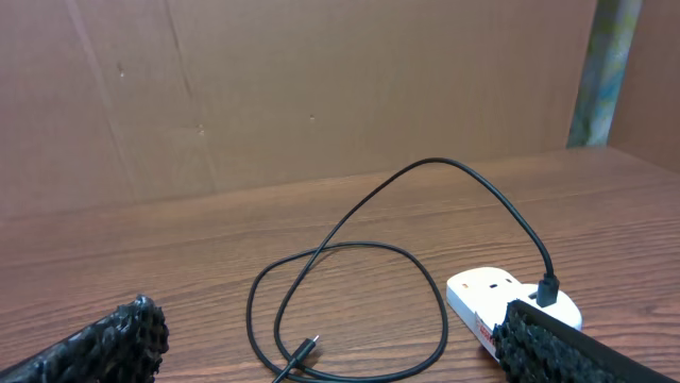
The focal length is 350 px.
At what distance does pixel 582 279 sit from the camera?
1.126 feet

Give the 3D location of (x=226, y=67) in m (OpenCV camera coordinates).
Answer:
(-0.178, -0.197, 0.555)

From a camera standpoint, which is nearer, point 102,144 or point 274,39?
point 274,39

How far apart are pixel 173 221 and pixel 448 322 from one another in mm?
439

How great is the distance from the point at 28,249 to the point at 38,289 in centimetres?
14.2

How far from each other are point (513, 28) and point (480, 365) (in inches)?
20.54

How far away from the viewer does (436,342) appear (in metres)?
0.298

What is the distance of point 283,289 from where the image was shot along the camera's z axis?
378 millimetres

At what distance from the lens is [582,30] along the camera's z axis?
56.4 cm

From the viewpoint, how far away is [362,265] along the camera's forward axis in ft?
1.315

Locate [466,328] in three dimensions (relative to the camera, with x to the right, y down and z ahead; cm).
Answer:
(11.6, 12.4, 30.7)

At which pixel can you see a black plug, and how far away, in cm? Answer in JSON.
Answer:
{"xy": [547, 287], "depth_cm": 23.6}

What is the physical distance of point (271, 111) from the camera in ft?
1.929

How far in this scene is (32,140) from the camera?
58.1 cm

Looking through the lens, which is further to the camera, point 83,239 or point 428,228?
point 83,239

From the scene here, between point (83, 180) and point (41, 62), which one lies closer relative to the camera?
point (41, 62)

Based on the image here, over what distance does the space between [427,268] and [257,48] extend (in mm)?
419

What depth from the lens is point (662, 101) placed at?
1.745ft
